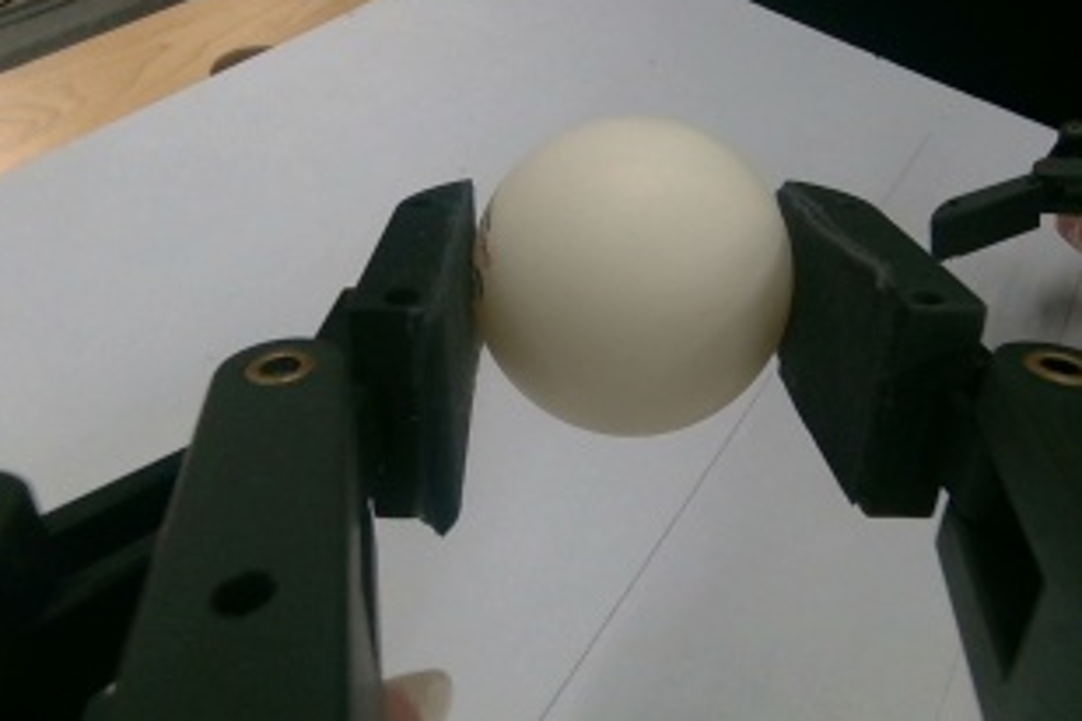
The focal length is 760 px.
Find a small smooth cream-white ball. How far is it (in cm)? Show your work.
Pixel: (632, 257)
Opposite edges: (633, 120), (633, 432)
Size in the image = 432 - 120 = 312 px
True size ~ 4.4 cm
Depth = focal length * true size / size in the image = 760 * 4.4 / 312 = 10.7 cm
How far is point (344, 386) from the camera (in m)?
0.075
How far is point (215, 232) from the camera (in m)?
0.302
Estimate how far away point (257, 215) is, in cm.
31.2
